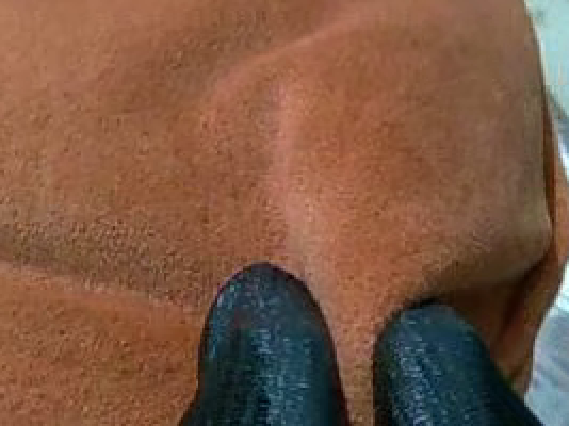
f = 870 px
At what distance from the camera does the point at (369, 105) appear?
It's 12 cm away.

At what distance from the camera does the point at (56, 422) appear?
It's 10 cm away.

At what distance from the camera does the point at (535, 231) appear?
It's 12 cm away.

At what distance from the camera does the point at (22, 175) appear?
It's 12 cm away.

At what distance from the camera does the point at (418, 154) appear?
It's 11 cm away.

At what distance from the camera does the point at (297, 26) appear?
It's 14 cm away.

